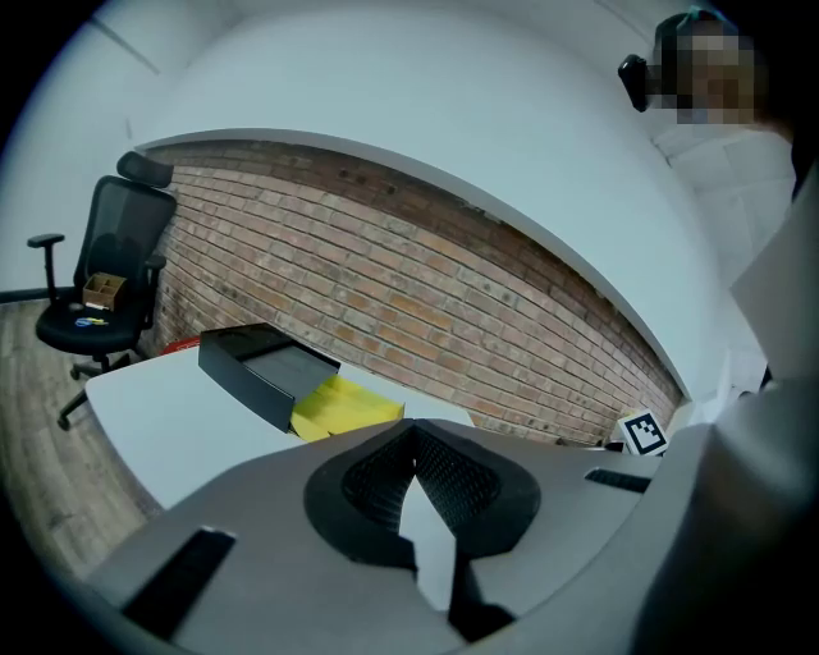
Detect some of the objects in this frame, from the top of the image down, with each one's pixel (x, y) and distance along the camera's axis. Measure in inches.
- black box: [266, 370], 12.5 in
- yellow sheet: [338, 406], 16.1 in

